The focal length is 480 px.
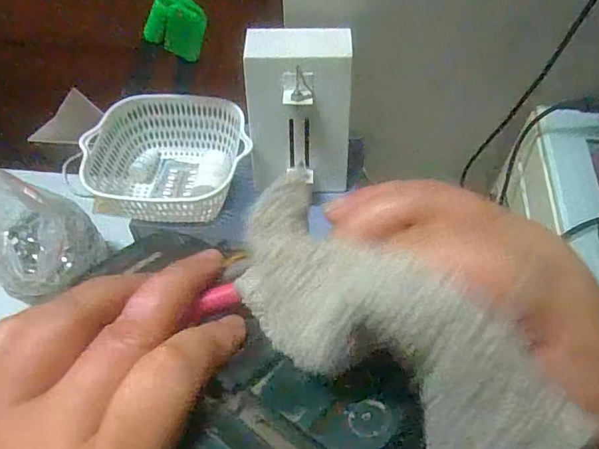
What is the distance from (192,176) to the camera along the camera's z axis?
0.585m

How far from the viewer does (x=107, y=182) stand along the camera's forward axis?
0.555 meters

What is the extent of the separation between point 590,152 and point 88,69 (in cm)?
74.8

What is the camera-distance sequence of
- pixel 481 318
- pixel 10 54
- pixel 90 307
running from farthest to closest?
pixel 10 54
pixel 90 307
pixel 481 318

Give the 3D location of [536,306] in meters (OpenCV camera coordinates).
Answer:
(0.061, 0.021, 0.123)

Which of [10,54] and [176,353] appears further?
[10,54]

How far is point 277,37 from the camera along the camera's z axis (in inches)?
20.04

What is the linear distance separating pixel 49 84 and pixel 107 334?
751mm

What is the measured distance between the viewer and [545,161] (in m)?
0.530

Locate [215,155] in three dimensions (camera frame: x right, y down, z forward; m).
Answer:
(-0.104, -0.085, 0.599)

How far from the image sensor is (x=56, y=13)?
0.753 m

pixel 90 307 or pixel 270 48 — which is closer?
pixel 90 307

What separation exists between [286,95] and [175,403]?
401mm

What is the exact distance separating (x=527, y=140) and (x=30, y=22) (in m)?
0.725

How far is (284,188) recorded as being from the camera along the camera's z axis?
17.1 centimetres

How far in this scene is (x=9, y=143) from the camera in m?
0.753

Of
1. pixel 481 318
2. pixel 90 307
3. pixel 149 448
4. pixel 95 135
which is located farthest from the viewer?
pixel 95 135

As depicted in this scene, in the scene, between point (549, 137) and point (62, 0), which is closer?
point (549, 137)

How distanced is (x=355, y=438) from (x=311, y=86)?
0.422m

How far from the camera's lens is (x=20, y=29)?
728mm

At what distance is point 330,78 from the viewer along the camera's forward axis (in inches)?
19.73

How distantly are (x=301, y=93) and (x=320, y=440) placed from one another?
40.5 cm

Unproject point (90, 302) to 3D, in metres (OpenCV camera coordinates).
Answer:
(-0.070, 0.026, 0.163)
